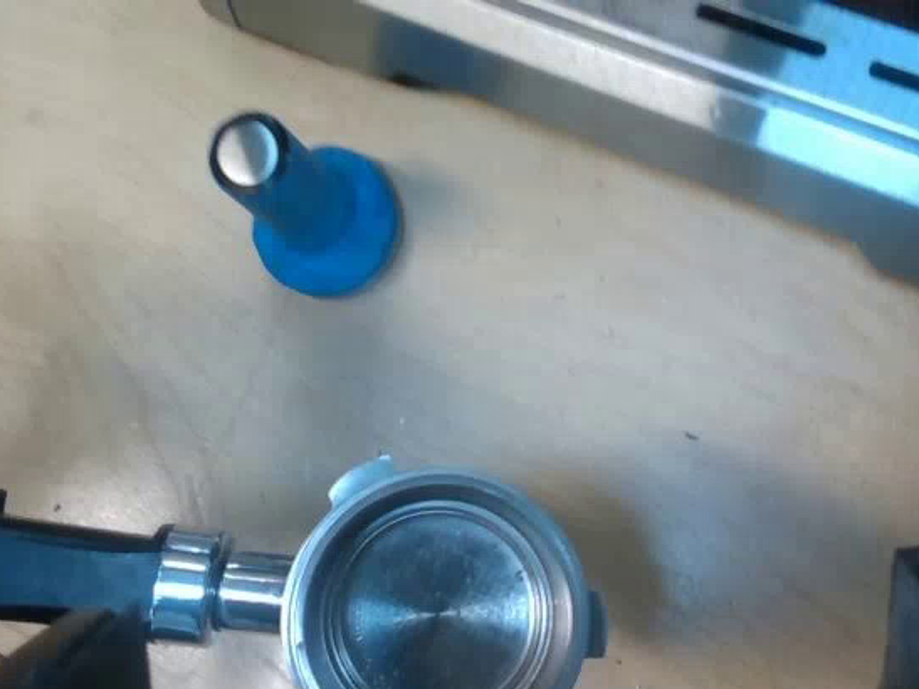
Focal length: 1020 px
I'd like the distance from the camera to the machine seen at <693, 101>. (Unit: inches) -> Around 11.0 inches.
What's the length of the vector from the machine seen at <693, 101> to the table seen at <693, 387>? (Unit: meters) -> Around 0.089 meters.
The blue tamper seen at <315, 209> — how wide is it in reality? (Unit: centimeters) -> Around 4.7 centimeters.
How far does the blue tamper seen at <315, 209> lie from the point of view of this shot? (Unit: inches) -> Around 12.4 inches.
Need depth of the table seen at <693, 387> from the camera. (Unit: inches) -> Around 12.8 inches.
